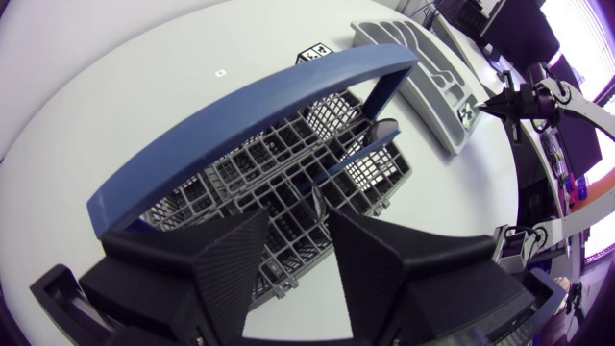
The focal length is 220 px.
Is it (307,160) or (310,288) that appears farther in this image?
(310,288)

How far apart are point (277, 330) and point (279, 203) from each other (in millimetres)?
187

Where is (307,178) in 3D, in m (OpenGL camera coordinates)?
(0.007, -0.016, -0.167)

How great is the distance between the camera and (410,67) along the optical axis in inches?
5.00

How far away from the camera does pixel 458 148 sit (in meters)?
0.35

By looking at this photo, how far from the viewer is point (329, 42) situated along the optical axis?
17.32 inches

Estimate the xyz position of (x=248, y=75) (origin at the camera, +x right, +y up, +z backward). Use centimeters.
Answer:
(-8.7, 14.2, -35.4)

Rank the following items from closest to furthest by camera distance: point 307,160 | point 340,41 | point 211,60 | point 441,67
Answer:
point 307,160 < point 211,60 < point 340,41 < point 441,67

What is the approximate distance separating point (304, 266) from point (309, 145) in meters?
0.10

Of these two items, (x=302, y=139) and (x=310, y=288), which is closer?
(x=302, y=139)

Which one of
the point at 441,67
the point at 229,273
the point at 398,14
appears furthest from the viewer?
the point at 398,14

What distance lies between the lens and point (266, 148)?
0.17 metres

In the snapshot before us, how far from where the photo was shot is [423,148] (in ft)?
1.21

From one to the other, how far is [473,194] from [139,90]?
692mm

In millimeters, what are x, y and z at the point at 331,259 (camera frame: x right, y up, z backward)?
(42, -134, -258)

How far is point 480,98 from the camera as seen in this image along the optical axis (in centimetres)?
54.1

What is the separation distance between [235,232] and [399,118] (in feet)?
1.30

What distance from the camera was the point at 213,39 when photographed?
14.93 inches

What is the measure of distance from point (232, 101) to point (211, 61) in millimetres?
353

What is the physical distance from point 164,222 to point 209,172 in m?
0.05

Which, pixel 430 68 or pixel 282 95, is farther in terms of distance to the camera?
pixel 430 68

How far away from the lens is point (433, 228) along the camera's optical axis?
304 millimetres

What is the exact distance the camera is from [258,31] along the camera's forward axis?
16.28 inches
